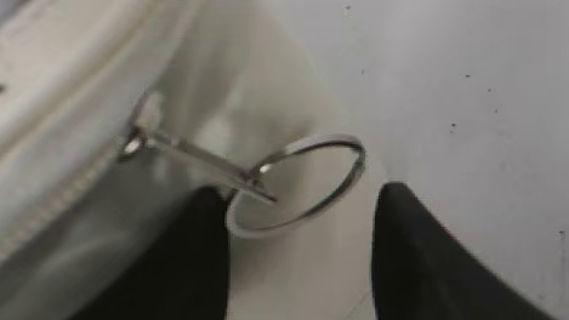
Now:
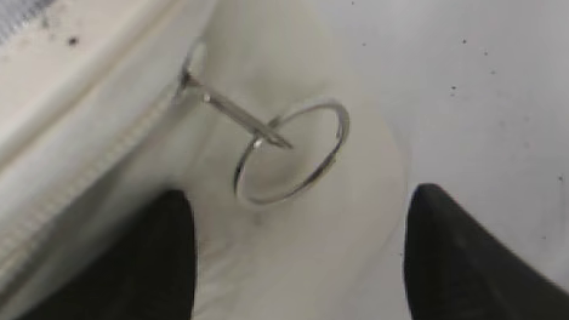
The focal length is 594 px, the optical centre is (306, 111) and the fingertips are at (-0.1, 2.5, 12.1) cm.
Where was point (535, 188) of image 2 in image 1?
[534, 241]
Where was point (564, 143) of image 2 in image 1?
out of view
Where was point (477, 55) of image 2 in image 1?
[480, 90]
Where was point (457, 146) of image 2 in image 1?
[453, 189]
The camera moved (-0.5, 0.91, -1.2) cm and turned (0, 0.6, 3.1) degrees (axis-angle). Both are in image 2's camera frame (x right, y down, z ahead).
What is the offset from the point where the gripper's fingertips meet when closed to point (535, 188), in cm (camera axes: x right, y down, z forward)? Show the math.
Match in image 1: (534, 241)
Lens distortion: small
Without the rotation = (534, 241) rotated by (0, -0.6, -3.1) degrees = (534, 228)
Parallax in y = 228 - 188 = 40 px
Pixels from centre = 228 - 111 = 117 px
Depth = (focal length * move down - pixels from centre * move ahead) / parallax = (594 * 0.91 - 117 * (-1.2)) / 40 = (540.54 - (-140.4)) / 40 = 680.94 / 40 = 17.0 cm
Right of the camera = (x - centre x) * depth / focal length = (535 - 306) * 17.0 / 594 = 6.6 cm
Down from the camera = (y - centre y) * depth / focal length = (188 - 111) * 17.0 / 594 = 2.2 cm
From the fingertips = (right, down, depth) - fingertips = (6.6, 2.2, 17.0) - (-0.1, 2.5, 12.1) = (6.7, -0.3, 4.9) cm
Between the fingers? no
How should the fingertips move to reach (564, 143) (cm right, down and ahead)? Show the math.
Match in image 1: out of view, so can't triangulate
Depth by eye ~ 17.2 cm
Right of the camera = (x - centre x) * depth / focal length = (564 - 306) * 17.2 / 594 = 7.5 cm
Down from the camera = (y - centre y) * depth / focal length = (143 - 111) * 17.2 / 594 = 0.9 cm
From the fingertips = (right, down, depth) - fingertips = (7.5, 0.9, 17.2) - (-0.1, 2.5, 12.1) = (7.6, -1.6, 5.1) cm
Between the fingers? no
